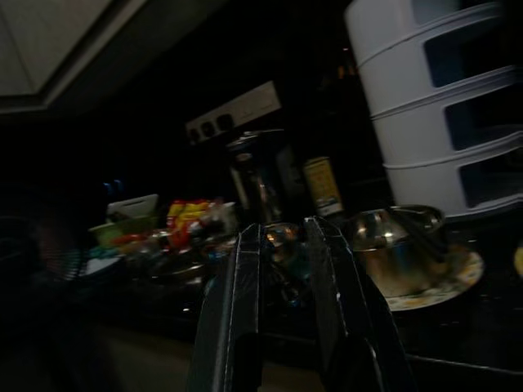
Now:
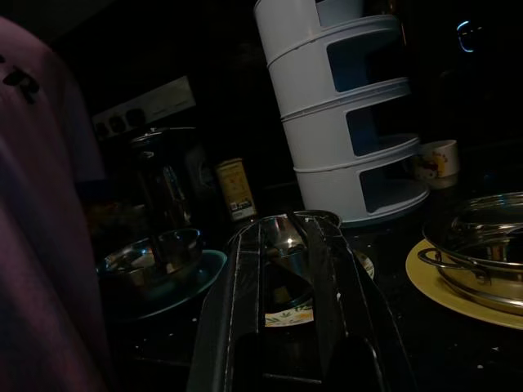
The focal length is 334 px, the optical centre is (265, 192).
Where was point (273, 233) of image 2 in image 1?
[373, 226]
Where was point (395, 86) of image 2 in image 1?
[499, 76]
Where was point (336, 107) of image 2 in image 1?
[432, 103]
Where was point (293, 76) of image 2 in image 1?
[386, 75]
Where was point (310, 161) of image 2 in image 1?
[402, 157]
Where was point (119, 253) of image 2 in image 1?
[226, 244]
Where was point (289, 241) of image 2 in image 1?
[387, 234]
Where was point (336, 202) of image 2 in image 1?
[431, 198]
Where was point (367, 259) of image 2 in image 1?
[472, 253]
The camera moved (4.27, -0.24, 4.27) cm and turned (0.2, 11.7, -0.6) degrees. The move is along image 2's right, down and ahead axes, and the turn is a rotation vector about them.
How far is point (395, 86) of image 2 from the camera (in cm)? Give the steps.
Match in image 1: (499, 76)
Lens distortion: small
Corrected for the turn = (499, 76) rotated by (-0.2, -11.7, 0.6) degrees = (410, 92)
Disparity in x = 410 - 395 = 15 px
Pixels from centre = 410 - 265 = 145 px
Depth = (focal length · move right - pixels from centre · move ahead) / disparity = (334 · 4.27 - 145 · 4.27) / 15 = (1426.18 - 619.15) / 15 = 807.03 / 15 = 53.8 cm
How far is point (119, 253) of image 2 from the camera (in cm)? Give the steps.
Match in image 1: (226, 244)
Lens distortion: small
Corrected for the turn = (226, 244) rotated by (-0.2, -11.7, 0.6) degrees = (154, 247)
Disparity in x = 154 - 119 = 35 px
Pixels from centre = 154 - 265 = -111 px
Depth = (focal length · move right - pixels from centre · move ahead) / disparity = (334 · 4.27 - (-111) · 4.27) / 35 = (1426.18 - (-473.97)) / 35 = 1900.15 / 35 = 54.3 cm
